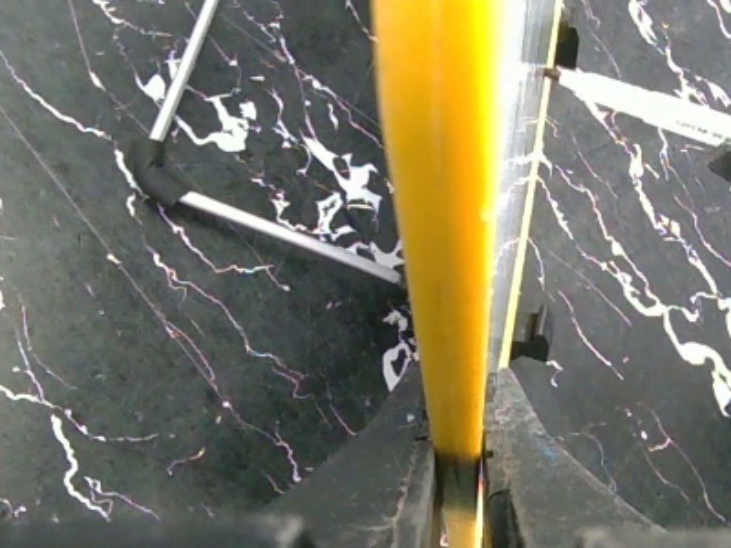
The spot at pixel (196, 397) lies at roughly 26 centimeters from the camera.
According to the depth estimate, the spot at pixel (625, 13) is 45 centimeters from the camera.
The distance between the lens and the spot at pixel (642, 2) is 46 centimeters.
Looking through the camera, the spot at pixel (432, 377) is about 9 centimeters away.
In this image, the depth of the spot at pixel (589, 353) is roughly 36 centimeters.
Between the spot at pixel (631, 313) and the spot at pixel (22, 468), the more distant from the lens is the spot at pixel (631, 313).
